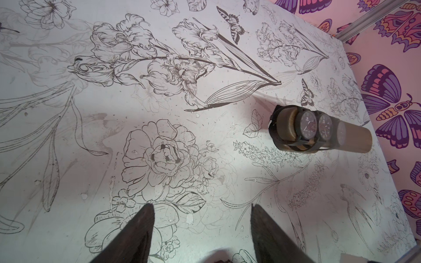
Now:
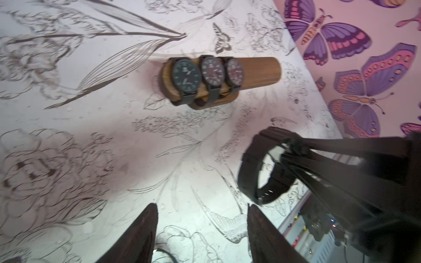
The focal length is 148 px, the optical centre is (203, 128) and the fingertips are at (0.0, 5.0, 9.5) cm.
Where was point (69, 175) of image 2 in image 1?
[187, 167]
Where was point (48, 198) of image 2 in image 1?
[172, 180]
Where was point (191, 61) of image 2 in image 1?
[311, 113]
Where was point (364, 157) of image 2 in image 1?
out of view
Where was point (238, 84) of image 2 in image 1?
[340, 145]
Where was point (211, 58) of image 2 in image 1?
[324, 115]
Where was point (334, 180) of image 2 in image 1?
out of view
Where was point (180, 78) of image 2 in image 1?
[303, 124]
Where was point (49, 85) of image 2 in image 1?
[190, 94]
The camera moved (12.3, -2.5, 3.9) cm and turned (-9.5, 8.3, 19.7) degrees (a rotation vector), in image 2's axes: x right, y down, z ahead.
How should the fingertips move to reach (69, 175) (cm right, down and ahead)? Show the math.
Same point in image 1: (187, 167)
Lens distortion: small
Corrected for the turn = (187, 167) rotated by (9.5, -8.3, -19.7) degrees = (176, 149)
Shift in x = 176 - 69 = 107 px
Pixels from centre = 176 - 203 = -27 px
Depth = (focal length * move right - pixels from centre * move ahead) / shift = (148 * 12.3 - (-27) * 3.9) / 107 = (1820.4 - (-105.3)) / 107 = 1925.7 / 107 = 18.0 cm
Right of the camera ≈ -16.3 cm
Down from the camera ≈ 5.2 cm
From the fingertips = (right, down, depth) - fingertips = (-16.3, 5.2, 18.0) - (0.0, 5.0, 9.5) = (-16.3, 0.2, 8.5) cm
Is that point where the fingertips would close? no
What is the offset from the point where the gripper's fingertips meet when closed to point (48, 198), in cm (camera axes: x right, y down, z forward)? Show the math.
Same point in image 1: (172, 180)
Lens distortion: small
Corrected for the turn = (172, 180) rotated by (9.5, -8.3, -19.7) degrees = (167, 166)
Shift in x = 167 - 48 = 119 px
Pixels from centre = 167 - 203 = -36 px
Depth = (focal length * move right - pixels from centre * move ahead) / shift = (148 * 12.3 - (-36) * 3.9) / 119 = (1820.4 - (-140.4)) / 119 = 1960.8 / 119 = 16.5 cm
Right of the camera ≈ -17.3 cm
Down from the camera ≈ 7.3 cm
From the fingertips = (right, down, depth) - fingertips = (-17.3, 7.3, 16.5) - (0.0, 5.0, 9.5) = (-17.3, 2.3, 7.0) cm
Is that point where the fingertips would close? no
